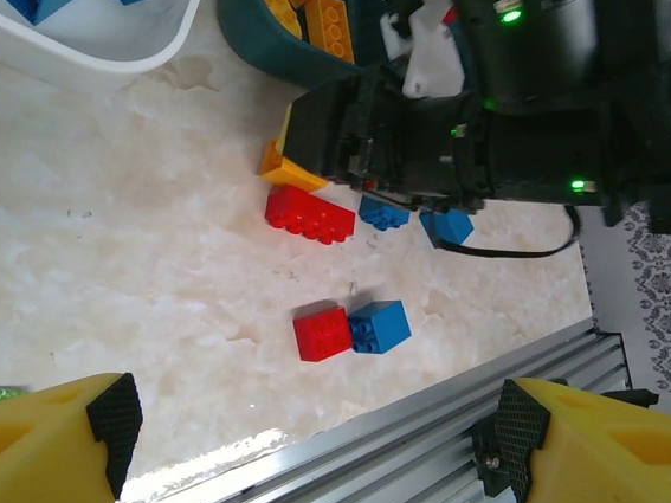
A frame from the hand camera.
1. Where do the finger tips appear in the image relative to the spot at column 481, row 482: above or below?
above
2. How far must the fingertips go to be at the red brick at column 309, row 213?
10.0 in
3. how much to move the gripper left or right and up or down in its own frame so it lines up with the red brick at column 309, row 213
left: 0.3 in, down: 2.7 in
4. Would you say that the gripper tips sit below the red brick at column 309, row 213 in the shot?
yes
